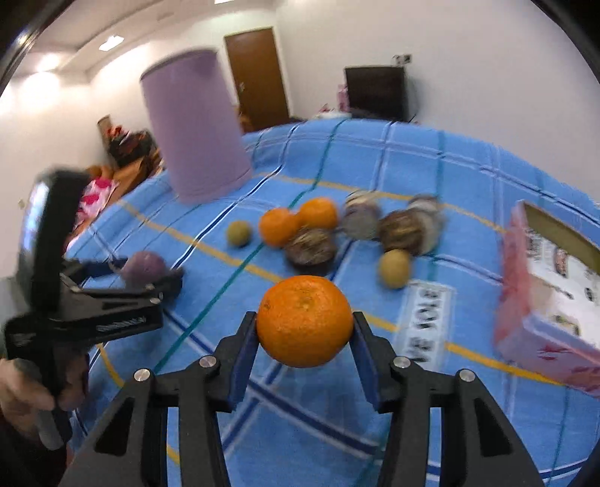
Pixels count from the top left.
**The cloth label at pixel [428, 326] vs the orange at pixel [305, 320]: how much deeper into the scene is the first?**
It's 4.1 cm farther away.

**As seen in the photo, which lies farther from the camera: the spot at [315, 442] or the spot at [395, 301]?**
the spot at [395, 301]

**How much distance separates the camera from the spot at [161, 349]?**
Its depth is about 15.0 cm.

**Find the depth of the spot at [477, 120].**
Around 86.2 cm.

**Can you tell how far the spot at [356, 144] is from the camera?**
I'd say 28.8 cm.

**How far is the spot at [215, 357] from me, looking through this camera?**
Close to 7.5 cm.

